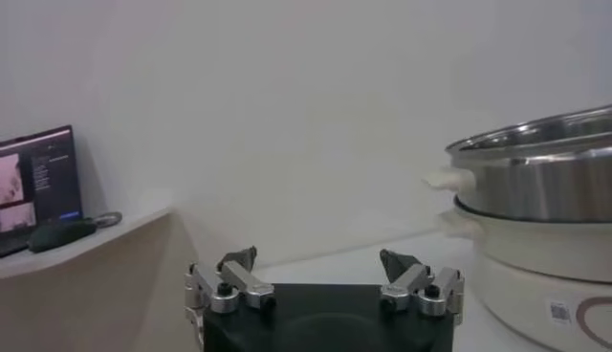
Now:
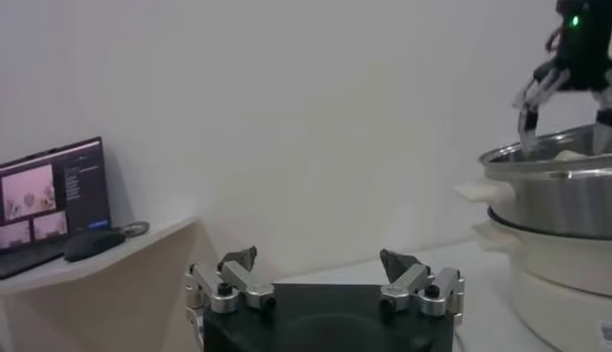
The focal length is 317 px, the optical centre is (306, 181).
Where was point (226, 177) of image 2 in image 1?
[202, 167]
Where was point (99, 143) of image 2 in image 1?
[70, 131]
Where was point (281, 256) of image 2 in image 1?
[258, 247]
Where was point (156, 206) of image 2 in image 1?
[130, 196]
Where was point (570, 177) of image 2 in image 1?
[527, 163]
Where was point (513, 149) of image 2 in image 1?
[479, 140]
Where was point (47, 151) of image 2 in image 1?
[14, 140]
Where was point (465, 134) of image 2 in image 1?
[439, 125]
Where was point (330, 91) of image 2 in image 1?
[307, 81]
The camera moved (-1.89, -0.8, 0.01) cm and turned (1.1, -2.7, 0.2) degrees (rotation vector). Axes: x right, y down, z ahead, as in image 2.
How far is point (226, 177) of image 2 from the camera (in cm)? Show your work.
Same point in image 1: (202, 167)
Lens distortion: small
Corrected for the turn = (202, 167) rotated by (-1.1, 2.7, -0.2) degrees = (218, 174)
Disparity in x = 218 - 226 = -8 px, too small to triangulate
Estimated depth ~ 77.6 cm
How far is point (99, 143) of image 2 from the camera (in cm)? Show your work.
Same point in image 1: (70, 131)
Lens distortion: small
Corrected for the turn = (70, 131) rotated by (-1.1, 2.7, -0.2) degrees = (93, 140)
Disparity in x = 93 - 99 = -6 px, too small to triangulate
Estimated depth ~ 80.5 cm
